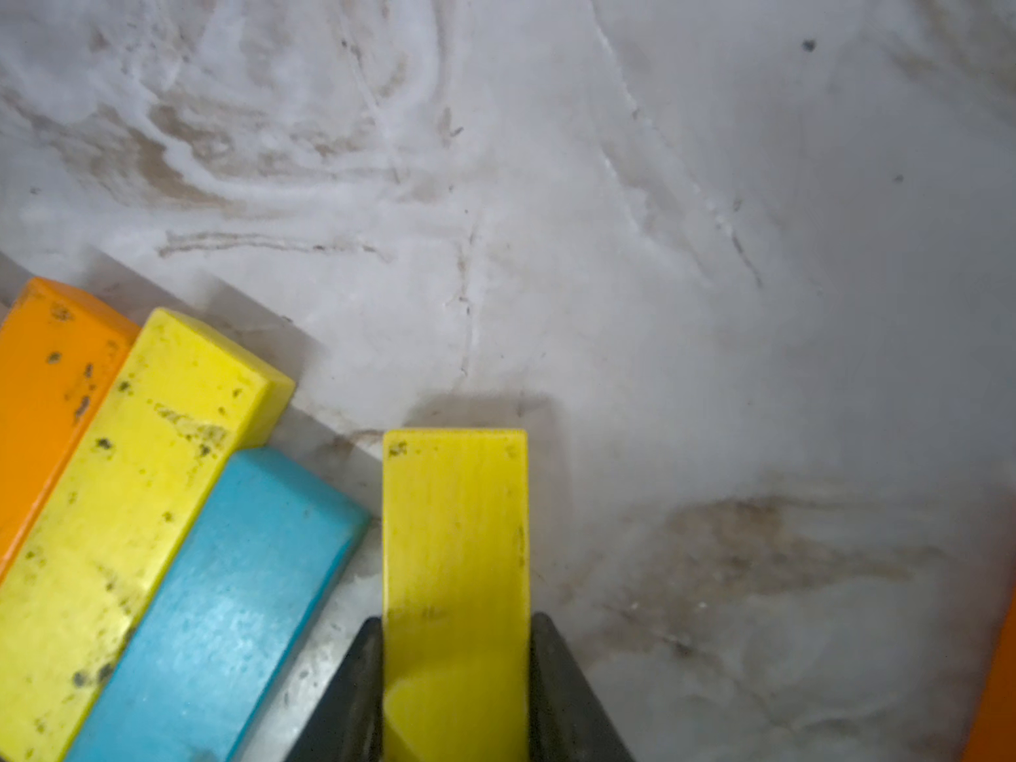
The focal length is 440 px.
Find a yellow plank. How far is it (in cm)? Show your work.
Position in the image: (456, 476)
Opposite edges: (384, 608), (529, 607)
Span in pixels = √((529 − 384)² + (608 − 607)²) = 145 px
True span ≈ 2.7 cm
Depth = focal length × true span / span in pixels = 440 × 2.7 / 145 = 8.2 cm
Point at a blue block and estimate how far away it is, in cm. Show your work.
Position in the image: (273, 538)
Opposite edges: (148, 608), (275, 679)
Span in pixels = √((275 − 148)² + (679 − 608)²) = 145 px
True span ≈ 2.9 cm
Depth = focal length × true span / span in pixels = 440 × 2.9 / 145 = 8.8 cm
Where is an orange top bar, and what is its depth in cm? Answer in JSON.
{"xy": [24, 399], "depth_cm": 9.3}
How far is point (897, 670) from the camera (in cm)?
9.2
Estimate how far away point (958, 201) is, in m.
0.097
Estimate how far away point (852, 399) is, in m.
0.096
